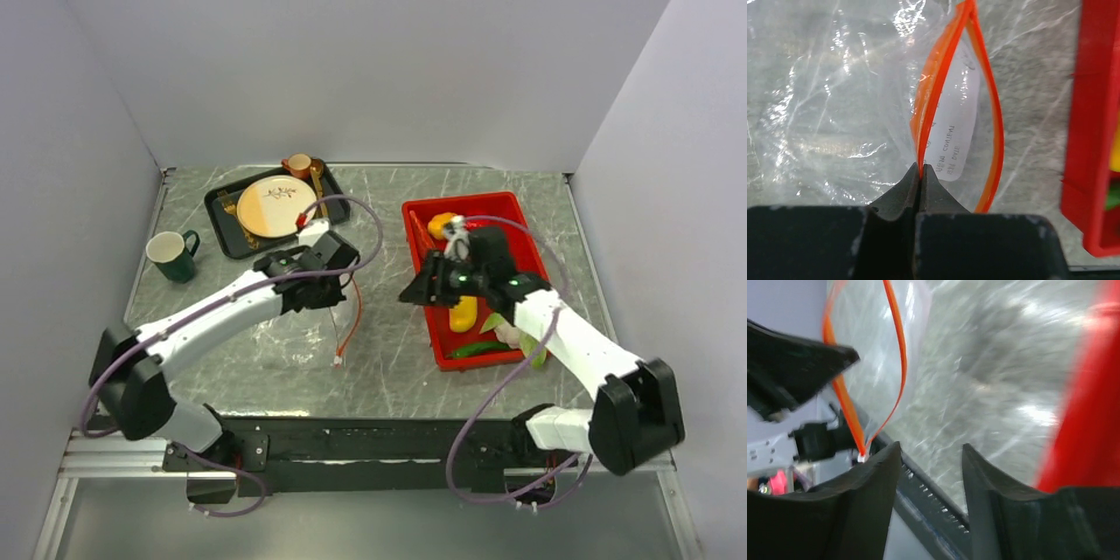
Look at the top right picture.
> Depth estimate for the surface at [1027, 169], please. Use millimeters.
321 mm.
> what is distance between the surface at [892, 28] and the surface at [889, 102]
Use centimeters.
8.3 cm.
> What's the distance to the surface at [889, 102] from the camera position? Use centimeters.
27.4 cm.
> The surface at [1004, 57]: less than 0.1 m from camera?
No.
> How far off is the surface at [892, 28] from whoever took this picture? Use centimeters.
25.6 cm.
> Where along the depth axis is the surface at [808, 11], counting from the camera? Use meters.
0.241 m.
